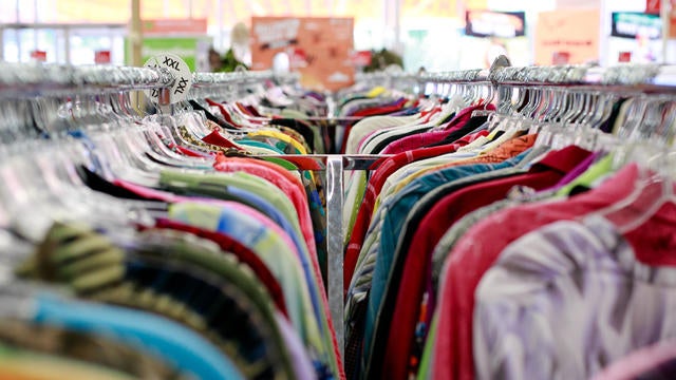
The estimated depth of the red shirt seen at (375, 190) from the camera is 2.5 m.
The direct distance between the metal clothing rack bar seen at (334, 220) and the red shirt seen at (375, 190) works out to 0.1 m.
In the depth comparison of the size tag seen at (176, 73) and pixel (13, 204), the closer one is pixel (13, 204).
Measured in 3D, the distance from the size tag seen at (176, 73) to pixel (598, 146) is 1.0 m.
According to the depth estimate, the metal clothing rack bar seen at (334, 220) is 2.5 m from the camera.
